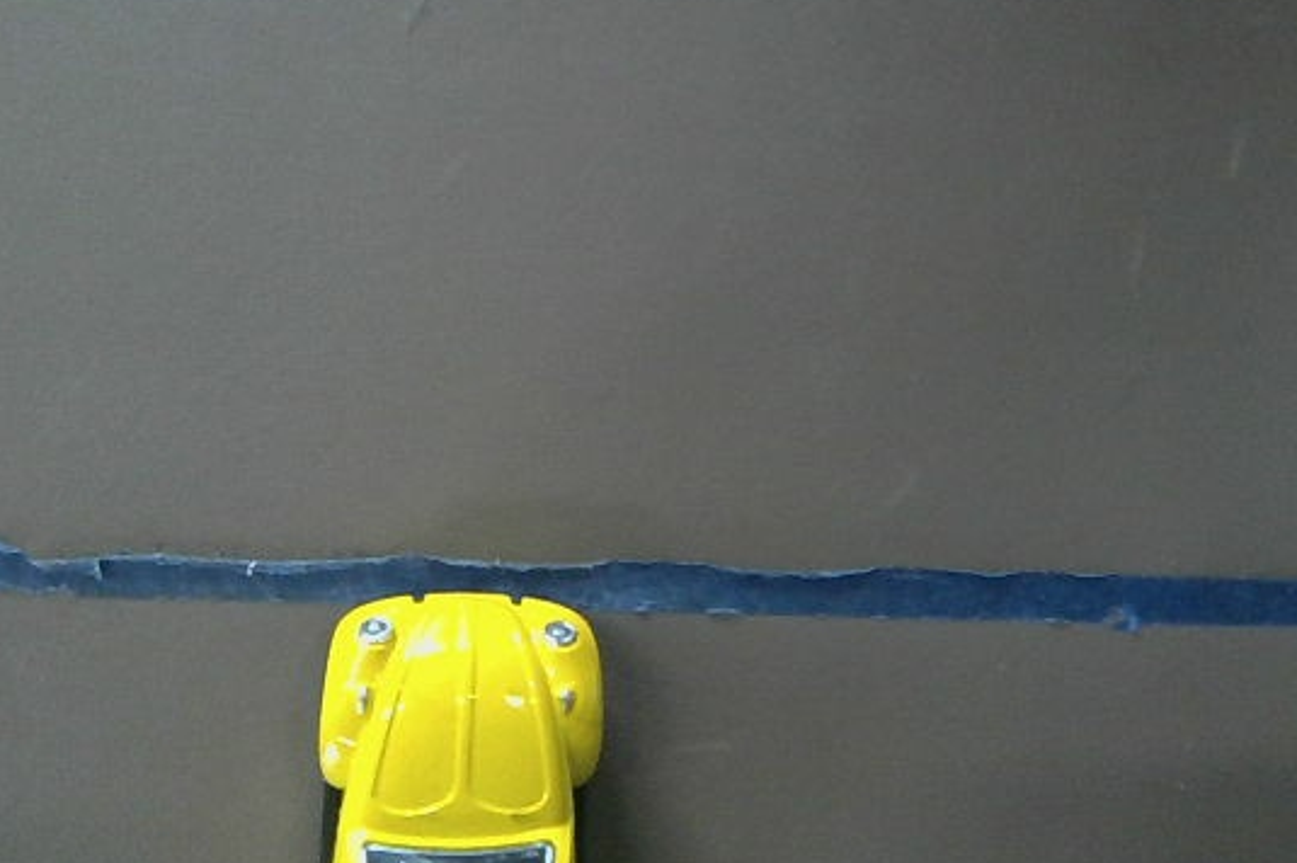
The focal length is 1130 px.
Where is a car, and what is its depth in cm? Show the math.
Location: (461, 716)
Endpoints: (318, 733), (602, 733)
Size in pixels = 602 − 318 = 284 px
Actual size ≈ 4.7 cm
Distance = focal length × actual size ÷ size in pixels = 1130 × 4.7 ÷ 284 = 18.7 cm
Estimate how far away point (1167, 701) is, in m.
0.23
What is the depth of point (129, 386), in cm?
20.4
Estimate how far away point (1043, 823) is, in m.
0.22
